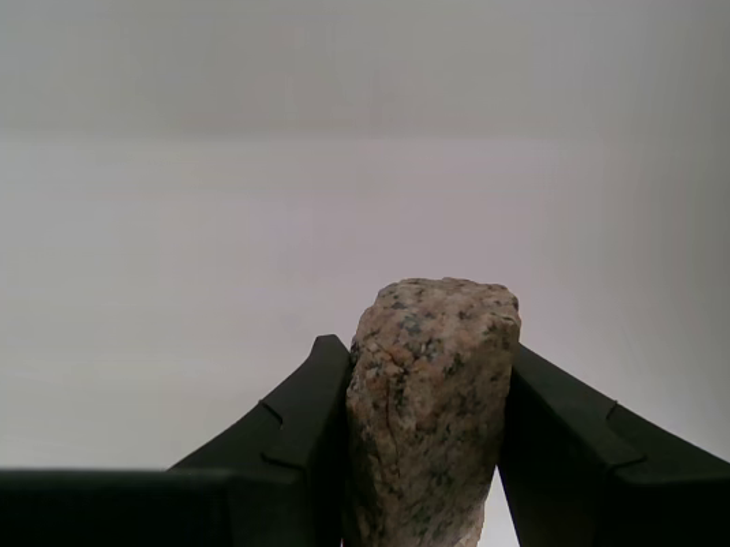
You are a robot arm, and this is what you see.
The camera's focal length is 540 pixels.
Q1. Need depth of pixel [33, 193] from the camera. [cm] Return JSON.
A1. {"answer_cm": 27}

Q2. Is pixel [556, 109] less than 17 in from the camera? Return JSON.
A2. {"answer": true}

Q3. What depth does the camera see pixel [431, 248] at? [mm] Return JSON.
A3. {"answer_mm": 271}

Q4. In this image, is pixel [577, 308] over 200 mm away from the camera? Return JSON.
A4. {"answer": true}

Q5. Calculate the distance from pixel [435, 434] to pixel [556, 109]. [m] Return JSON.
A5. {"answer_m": 0.23}

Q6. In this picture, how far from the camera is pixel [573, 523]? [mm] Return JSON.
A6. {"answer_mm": 66}

